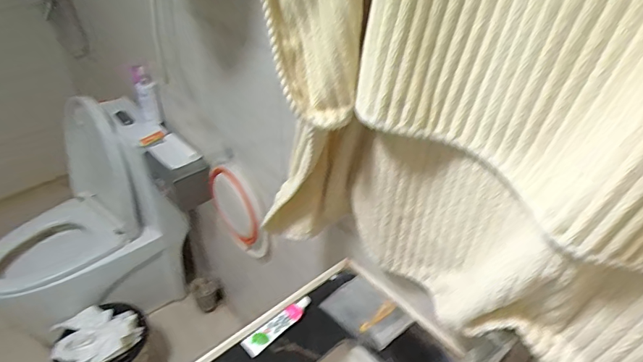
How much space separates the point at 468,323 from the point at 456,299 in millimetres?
46

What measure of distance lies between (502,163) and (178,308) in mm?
1543

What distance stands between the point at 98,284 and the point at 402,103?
4.791 ft

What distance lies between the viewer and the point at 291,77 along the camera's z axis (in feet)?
1.722

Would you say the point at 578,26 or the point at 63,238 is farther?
the point at 63,238

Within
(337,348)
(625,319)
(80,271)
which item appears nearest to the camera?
(625,319)

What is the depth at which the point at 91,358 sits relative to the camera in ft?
4.176

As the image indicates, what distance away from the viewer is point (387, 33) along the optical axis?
46.4 cm

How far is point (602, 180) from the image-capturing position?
36.5 cm

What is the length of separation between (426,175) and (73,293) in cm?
145.9

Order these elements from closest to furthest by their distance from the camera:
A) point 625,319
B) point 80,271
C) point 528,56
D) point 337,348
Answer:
1. point 528,56
2. point 625,319
3. point 337,348
4. point 80,271

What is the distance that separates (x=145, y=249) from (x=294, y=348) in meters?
0.952

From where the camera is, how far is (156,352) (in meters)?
1.476

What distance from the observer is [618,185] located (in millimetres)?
352

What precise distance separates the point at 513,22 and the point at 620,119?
13.5 cm

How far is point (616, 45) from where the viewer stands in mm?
358

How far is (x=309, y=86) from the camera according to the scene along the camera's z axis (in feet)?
1.767

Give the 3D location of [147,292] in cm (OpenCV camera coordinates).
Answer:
(-65.7, 42.3, 164.6)

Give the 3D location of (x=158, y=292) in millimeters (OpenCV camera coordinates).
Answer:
(-620, 426, 1665)

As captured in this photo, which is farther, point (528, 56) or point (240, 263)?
point (240, 263)

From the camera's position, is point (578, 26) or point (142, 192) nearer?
point (578, 26)

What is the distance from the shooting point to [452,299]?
0.633 m

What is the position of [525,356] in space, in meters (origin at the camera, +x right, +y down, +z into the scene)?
(0.303, 0.261, 0.633)
